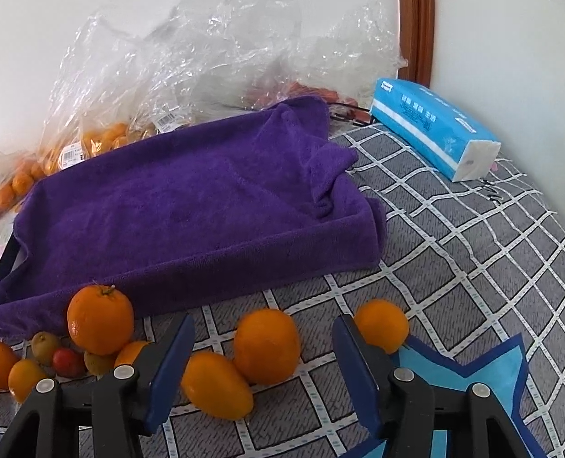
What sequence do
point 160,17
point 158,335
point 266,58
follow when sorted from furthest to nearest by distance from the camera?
point 160,17 > point 266,58 > point 158,335

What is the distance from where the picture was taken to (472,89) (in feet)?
1.279

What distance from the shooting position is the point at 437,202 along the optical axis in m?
0.227

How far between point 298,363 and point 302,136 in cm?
20.4

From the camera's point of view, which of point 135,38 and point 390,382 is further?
point 135,38

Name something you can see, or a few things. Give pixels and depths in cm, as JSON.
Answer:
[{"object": "blue tissue pack", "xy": [435, 139], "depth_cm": 25.7}, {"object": "oval orange fruit", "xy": [216, 385], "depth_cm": 11.7}]

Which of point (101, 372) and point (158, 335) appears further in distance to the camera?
point (158, 335)

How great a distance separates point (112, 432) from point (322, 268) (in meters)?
0.156

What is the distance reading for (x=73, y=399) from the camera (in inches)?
2.11

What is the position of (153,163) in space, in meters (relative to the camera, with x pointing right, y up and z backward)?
(-0.149, 0.079, -0.299)

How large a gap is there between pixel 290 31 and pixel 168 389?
0.333 meters

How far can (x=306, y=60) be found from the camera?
15.48 inches

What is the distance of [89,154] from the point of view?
0.309 metres

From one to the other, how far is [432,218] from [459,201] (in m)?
0.050

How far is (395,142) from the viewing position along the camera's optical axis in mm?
294

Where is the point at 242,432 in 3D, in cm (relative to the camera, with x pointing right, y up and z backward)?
(-1.9, -10.6, -11.7)

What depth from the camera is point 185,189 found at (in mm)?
263

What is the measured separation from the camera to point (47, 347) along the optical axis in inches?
5.02
